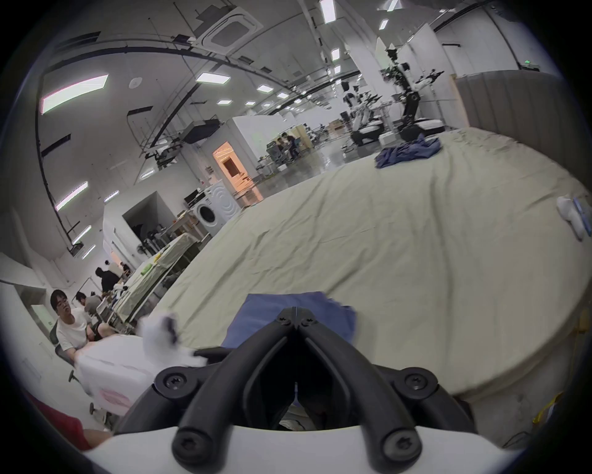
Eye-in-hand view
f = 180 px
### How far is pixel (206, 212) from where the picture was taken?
285.7 centimeters.

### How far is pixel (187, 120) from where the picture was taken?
560.1 centimeters.

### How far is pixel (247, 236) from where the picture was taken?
79.3 centimeters.

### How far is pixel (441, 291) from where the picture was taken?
19.8 centimeters.

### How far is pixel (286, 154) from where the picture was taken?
641.9 centimeters.

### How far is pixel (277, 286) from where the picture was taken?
40.5 centimeters.

